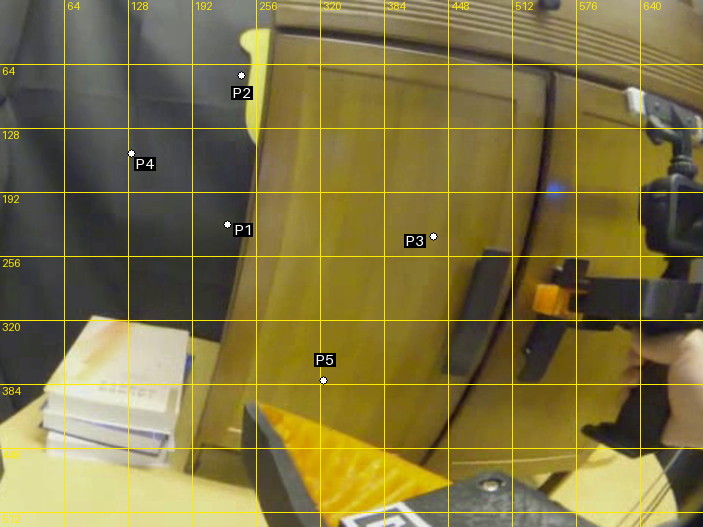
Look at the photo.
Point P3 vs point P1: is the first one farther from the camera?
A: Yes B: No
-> B: No
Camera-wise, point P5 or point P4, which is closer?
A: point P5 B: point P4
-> A: point P5
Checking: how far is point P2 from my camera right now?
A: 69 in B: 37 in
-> B: 37 in
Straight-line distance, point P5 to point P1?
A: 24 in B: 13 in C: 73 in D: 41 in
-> A: 24 in
